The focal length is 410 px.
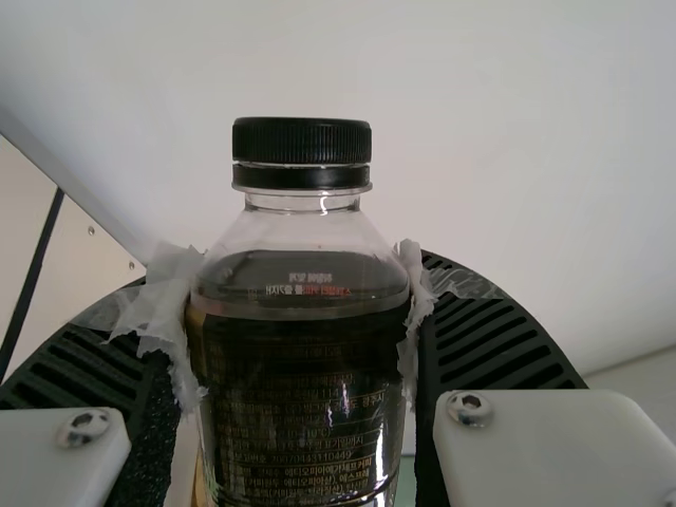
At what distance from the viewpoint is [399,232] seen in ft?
2.27

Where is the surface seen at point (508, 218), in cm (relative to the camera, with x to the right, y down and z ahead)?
(26.5, -4.4, 63.9)

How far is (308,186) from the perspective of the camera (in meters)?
0.10

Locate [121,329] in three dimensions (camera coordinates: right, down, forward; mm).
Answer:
(-47, 18, 88)

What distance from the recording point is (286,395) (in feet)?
0.29

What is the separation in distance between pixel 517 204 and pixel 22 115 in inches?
26.44

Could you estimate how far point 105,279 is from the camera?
0.69 metres

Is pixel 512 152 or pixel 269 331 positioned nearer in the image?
pixel 269 331

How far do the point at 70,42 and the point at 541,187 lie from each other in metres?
0.60

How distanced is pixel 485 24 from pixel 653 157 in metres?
0.32

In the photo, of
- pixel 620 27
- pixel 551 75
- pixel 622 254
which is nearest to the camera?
pixel 620 27

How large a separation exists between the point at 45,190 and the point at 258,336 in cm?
60.3

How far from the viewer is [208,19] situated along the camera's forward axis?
39.6cm

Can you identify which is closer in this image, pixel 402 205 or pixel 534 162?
pixel 534 162

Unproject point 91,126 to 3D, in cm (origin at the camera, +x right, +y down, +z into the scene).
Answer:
(-31.4, -15.3, 51.9)

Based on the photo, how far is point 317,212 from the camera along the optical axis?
0.10m

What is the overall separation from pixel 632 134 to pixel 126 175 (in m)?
0.68

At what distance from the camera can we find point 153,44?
420mm

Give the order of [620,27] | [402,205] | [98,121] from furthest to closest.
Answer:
1. [402,205]
2. [98,121]
3. [620,27]

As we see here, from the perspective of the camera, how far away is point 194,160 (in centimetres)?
57.4

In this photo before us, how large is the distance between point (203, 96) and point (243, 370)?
1.506 ft

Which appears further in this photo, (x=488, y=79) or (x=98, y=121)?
(x=98, y=121)

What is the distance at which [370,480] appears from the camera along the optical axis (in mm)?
100
